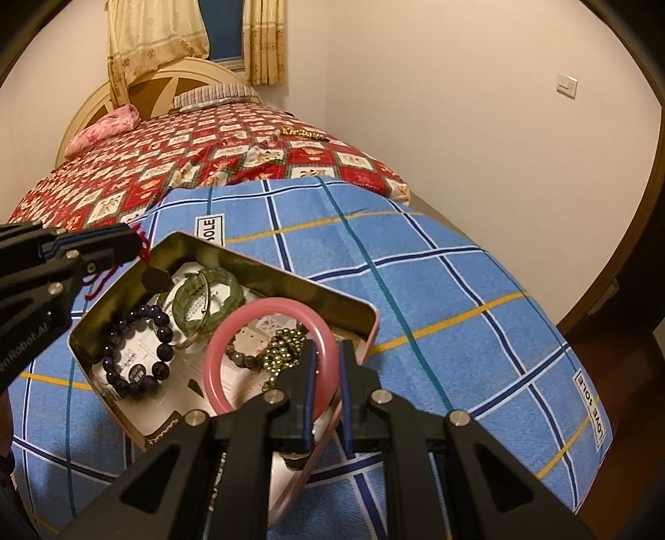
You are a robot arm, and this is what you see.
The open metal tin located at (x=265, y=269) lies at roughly eighteen centimetres from the camera.
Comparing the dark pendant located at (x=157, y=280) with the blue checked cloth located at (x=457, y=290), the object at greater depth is the blue checked cloth.
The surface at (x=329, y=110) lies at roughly one hundred ninety-eight centimetres from the camera.
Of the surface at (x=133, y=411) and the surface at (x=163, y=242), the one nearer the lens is the surface at (x=133, y=411).
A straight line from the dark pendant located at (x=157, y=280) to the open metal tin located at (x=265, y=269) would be eight centimetres long.
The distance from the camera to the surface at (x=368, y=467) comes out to thirteen centimetres.
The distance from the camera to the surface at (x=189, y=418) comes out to six centimetres.
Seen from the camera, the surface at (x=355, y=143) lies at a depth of one hundred eighty centimetres.
